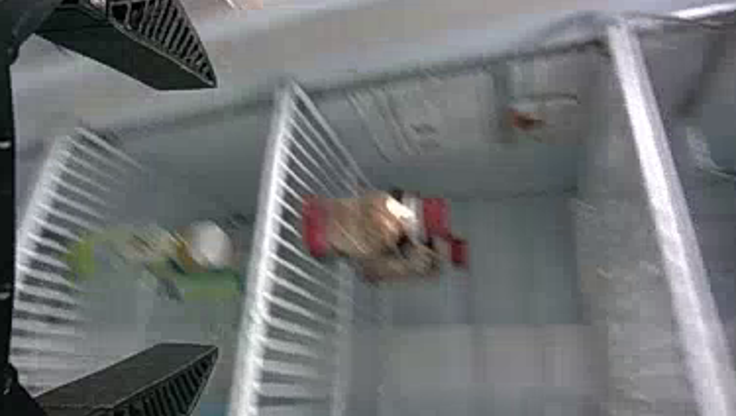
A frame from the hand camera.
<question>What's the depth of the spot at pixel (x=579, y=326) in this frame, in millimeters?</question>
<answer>540</answer>
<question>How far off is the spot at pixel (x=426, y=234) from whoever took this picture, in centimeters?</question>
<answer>37.6</answer>
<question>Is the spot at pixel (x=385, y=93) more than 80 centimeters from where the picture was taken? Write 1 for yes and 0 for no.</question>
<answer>0</answer>
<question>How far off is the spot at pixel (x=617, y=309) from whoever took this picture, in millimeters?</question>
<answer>414</answer>
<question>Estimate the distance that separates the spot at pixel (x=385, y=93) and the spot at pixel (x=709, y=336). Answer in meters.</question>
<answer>0.329</answer>
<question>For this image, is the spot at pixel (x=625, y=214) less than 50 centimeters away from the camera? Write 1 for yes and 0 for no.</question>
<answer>1</answer>
